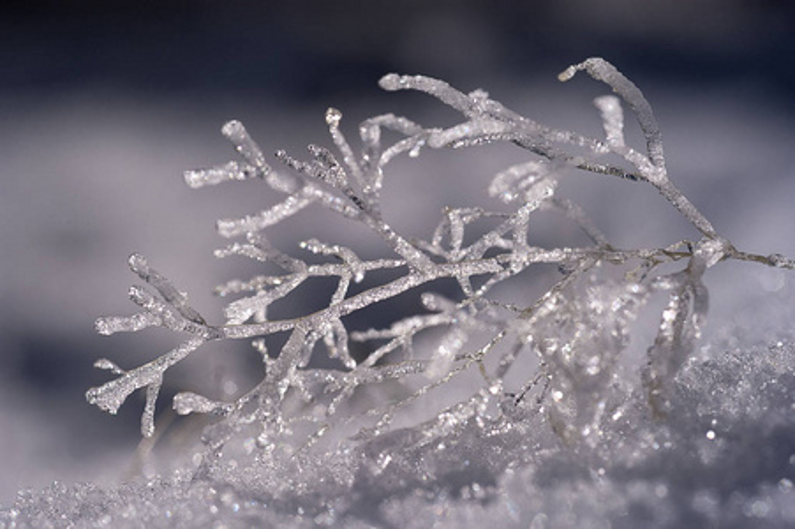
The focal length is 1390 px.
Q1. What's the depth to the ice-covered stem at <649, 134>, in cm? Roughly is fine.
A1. 14

